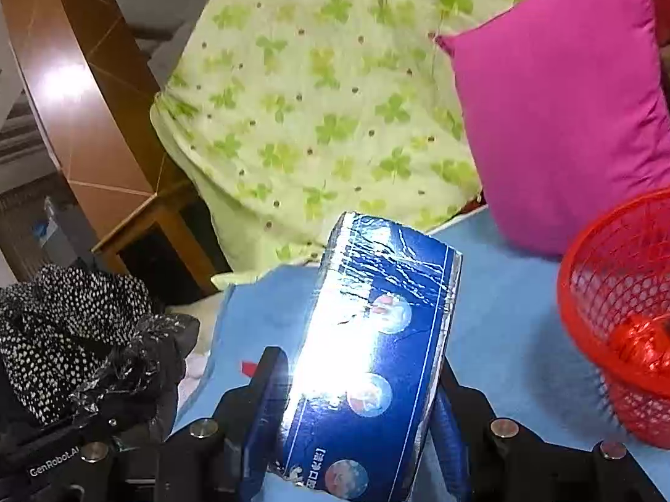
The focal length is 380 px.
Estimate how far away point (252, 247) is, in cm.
129.3
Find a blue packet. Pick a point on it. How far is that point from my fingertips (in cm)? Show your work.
Where the fingertips would meet: pixel (351, 360), depth ≈ 12.9 cm
Blue packet: pixel (354, 425), depth ≈ 9.5 cm
Forward = object depth − fingertip depth = 9.5 − 12.9 = -3.4 cm
Right of the fingertips ≈ 0.0 cm
Down from the fingertips ≈ 0.9 cm
Straight-line distance = √(forward² + right² + down²) = √((-3.4)² + 0.0² + 0.9²) = 3.5 cm
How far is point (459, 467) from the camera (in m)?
0.074
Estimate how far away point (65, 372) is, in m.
0.653
